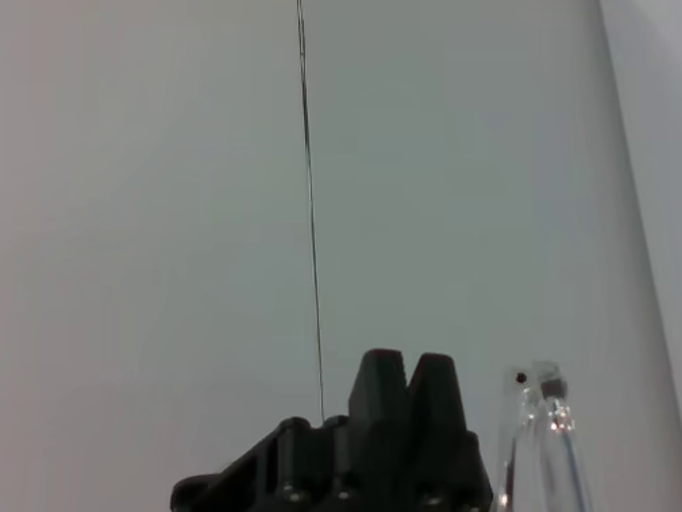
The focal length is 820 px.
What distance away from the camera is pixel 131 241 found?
2.746 ft

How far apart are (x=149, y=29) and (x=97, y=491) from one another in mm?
492

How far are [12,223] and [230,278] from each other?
0.221 meters

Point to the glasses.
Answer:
[569,492]

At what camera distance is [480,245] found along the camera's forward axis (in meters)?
0.867

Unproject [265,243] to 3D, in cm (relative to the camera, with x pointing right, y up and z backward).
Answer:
(-7.8, 1.3, -84.8)

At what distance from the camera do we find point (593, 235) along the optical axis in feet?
2.894

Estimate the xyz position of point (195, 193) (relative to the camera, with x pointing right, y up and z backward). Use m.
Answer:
(-0.152, 0.065, -0.860)

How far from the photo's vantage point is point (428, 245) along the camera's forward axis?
0.863 meters

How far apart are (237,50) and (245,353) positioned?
0.344 meters

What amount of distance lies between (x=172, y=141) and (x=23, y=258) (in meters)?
0.191

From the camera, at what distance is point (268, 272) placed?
839 mm

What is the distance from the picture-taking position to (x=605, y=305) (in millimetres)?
855

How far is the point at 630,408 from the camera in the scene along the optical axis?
82.0cm

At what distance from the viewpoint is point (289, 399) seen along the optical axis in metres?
0.798
